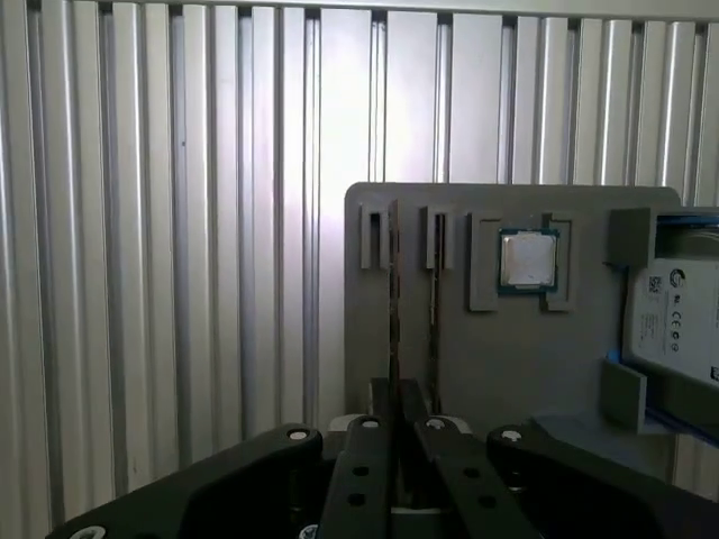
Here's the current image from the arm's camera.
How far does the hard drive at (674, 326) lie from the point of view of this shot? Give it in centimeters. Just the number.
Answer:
22.8
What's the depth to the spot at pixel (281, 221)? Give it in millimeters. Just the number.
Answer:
266
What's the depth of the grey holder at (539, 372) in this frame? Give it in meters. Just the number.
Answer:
0.272
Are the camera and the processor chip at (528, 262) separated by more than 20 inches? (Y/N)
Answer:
N
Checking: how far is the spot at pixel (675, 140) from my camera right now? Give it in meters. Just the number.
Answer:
0.272
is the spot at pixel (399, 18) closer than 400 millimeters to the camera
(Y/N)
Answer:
Y
